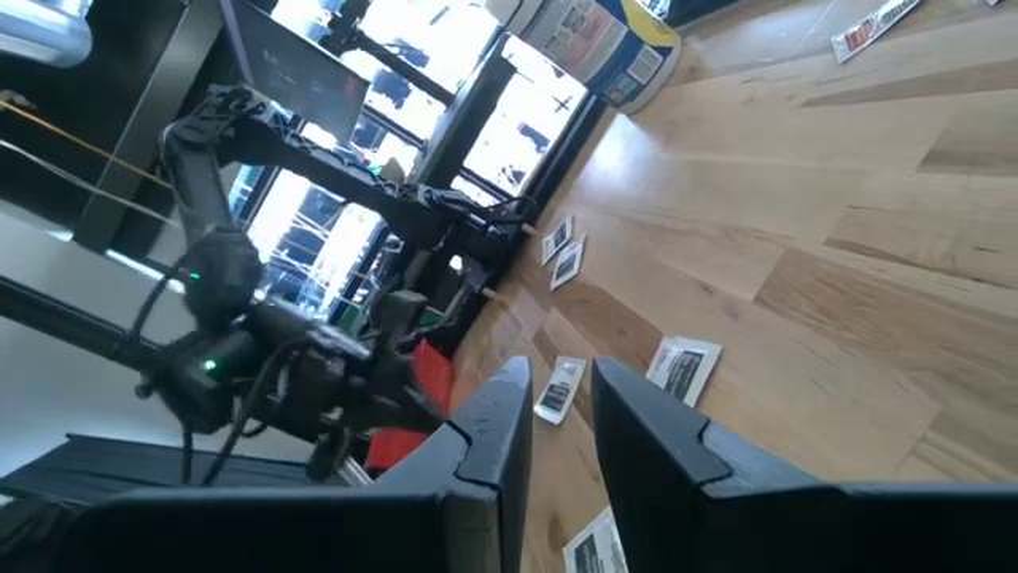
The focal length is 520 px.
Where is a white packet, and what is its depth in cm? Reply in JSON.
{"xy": [560, 390], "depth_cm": 43.3}
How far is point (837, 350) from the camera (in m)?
0.234
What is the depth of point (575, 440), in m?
0.381
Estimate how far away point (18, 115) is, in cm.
217.0
